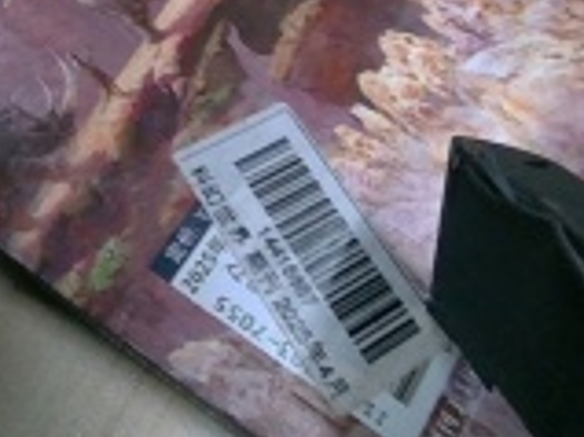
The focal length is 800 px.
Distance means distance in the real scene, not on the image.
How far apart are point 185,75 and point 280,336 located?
0.040 metres

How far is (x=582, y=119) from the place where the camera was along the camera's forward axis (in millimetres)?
130

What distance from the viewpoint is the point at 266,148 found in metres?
0.114

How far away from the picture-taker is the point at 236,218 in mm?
110

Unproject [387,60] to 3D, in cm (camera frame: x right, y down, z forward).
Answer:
(1.4, -2.4, 12.5)

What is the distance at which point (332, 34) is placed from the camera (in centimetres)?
12.4

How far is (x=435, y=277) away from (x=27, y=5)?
69 mm

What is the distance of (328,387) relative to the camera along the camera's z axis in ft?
0.346

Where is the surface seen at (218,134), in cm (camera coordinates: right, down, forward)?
(-1.1, -1.2, 11.3)

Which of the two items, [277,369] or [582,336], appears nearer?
[582,336]

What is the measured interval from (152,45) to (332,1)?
30 millimetres

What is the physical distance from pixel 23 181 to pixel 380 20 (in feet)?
0.200

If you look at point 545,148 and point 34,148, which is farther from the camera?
point 545,148

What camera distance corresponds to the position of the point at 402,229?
0.380ft

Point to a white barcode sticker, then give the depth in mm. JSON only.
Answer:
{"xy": [306, 247], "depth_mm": 111}

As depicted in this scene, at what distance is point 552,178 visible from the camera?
0.289 feet

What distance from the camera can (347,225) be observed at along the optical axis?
11.4cm
